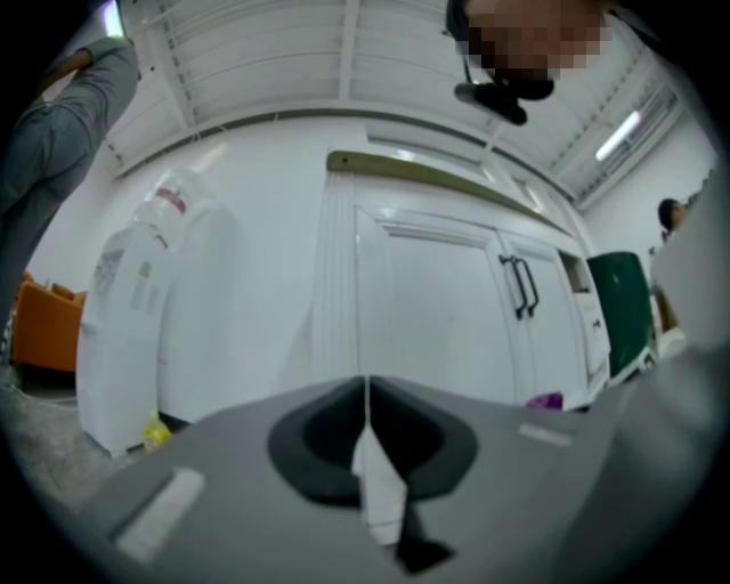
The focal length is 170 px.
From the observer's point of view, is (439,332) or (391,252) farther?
(391,252)

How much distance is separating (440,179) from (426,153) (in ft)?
6.285

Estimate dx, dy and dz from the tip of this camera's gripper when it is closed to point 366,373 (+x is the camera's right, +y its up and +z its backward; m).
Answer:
(-0.009, -0.032, -0.063)

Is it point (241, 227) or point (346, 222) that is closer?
point (346, 222)

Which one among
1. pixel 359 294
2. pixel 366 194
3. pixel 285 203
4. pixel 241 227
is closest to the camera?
pixel 359 294

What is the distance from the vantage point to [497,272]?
0.261 metres

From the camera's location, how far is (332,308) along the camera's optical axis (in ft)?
0.623

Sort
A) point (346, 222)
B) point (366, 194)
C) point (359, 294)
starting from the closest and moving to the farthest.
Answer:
point (359, 294) < point (346, 222) < point (366, 194)

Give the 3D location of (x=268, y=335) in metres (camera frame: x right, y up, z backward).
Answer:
(-0.392, -0.168, -0.613)

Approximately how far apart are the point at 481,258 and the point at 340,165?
0.980 ft

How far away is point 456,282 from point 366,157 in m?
0.258

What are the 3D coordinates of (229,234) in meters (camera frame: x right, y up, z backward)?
(-0.725, 0.311, -0.733)

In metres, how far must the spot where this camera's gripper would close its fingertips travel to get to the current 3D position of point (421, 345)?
0.105

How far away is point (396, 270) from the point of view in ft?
0.740

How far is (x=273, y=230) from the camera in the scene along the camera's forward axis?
0.773m

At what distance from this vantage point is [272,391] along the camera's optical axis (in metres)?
0.547

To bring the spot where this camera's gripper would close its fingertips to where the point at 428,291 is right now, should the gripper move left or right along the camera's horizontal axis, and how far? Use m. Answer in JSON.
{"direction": "right", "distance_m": 0.073}

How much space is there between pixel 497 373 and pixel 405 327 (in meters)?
0.160

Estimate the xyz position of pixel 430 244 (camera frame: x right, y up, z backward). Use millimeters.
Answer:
(97, 76, -252)

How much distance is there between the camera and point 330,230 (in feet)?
0.738

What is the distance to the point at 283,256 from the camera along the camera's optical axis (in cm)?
73.5

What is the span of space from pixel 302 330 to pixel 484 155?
9.488 ft

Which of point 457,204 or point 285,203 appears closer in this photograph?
point 457,204

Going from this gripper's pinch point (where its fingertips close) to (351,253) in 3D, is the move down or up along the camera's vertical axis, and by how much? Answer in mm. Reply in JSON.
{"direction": "up", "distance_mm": 105}

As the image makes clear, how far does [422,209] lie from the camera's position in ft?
0.892

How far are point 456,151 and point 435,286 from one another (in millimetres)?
2507

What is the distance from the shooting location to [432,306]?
0.714 ft
